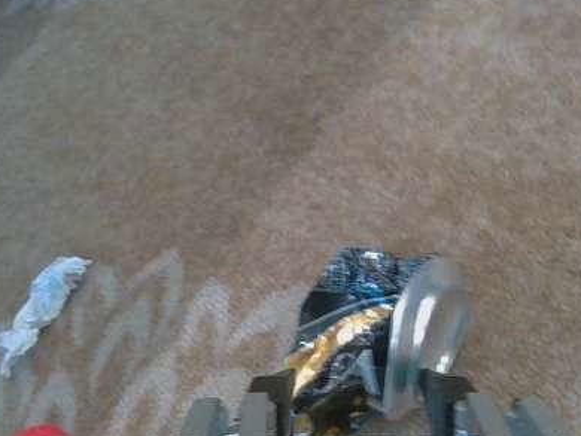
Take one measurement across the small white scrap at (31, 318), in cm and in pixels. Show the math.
True span: about 7.5 cm
Edges: (3, 362), (73, 256)
Apparent span = sqrt((73 - 3)^2 + (362 - 256)^2) = 127 px
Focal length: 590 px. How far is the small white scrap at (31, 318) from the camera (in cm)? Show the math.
Depth = focal length * true span / apparent span = 590 * 7.5 / 127 = 34.8 cm
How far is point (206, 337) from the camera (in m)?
0.317
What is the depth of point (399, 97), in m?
0.338
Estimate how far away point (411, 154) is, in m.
0.315
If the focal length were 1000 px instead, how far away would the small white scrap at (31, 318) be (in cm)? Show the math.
Depth = focal length * true span / apparent span = 1000 * 7.5 / 127 = 59.1 cm
